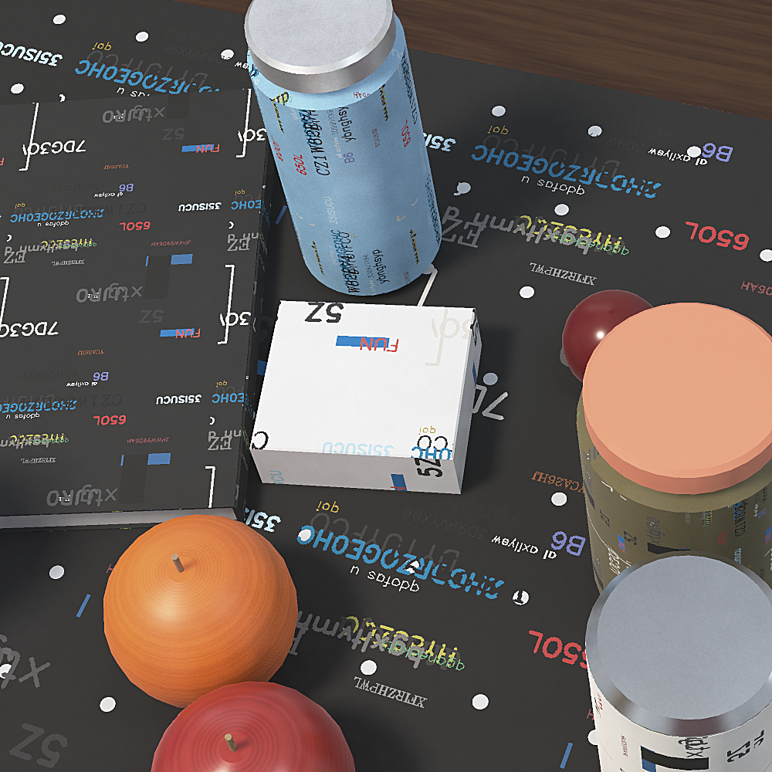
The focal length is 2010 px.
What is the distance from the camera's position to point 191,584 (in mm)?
743

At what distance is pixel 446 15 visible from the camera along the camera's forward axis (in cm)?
197.4

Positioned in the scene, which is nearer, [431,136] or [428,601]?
[428,601]

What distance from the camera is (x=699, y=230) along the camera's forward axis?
2.894 feet

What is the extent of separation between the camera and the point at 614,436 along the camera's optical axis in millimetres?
677

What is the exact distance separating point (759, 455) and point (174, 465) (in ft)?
0.89

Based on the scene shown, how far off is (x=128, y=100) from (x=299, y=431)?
219 mm

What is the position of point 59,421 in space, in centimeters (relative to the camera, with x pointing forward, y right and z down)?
(85.5, -13.9, 1.5)

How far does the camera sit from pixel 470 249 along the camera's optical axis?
89.4 centimetres

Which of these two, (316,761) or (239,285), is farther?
(239,285)

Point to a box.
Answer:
(368, 397)

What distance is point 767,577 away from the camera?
2.432ft

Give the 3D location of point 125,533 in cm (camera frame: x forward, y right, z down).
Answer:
(83.9, -10.9, 6.1)

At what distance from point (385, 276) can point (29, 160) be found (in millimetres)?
188

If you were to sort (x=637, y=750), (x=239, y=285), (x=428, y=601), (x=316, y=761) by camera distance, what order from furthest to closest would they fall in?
1. (x=239, y=285)
2. (x=428, y=601)
3. (x=316, y=761)
4. (x=637, y=750)

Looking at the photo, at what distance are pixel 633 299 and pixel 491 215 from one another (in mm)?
106

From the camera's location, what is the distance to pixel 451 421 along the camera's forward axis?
812 millimetres

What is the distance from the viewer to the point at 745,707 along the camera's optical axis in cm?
63.1
